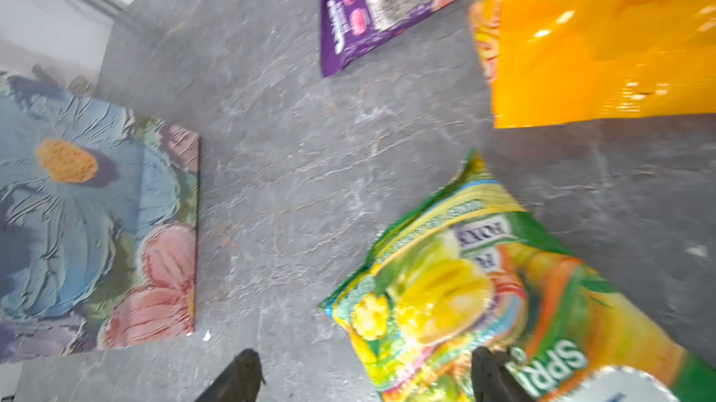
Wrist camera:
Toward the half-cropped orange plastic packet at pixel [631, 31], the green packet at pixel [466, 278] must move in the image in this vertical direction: up.
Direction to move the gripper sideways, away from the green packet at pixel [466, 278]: left.
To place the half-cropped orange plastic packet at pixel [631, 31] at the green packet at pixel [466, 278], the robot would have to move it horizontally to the left in the image.
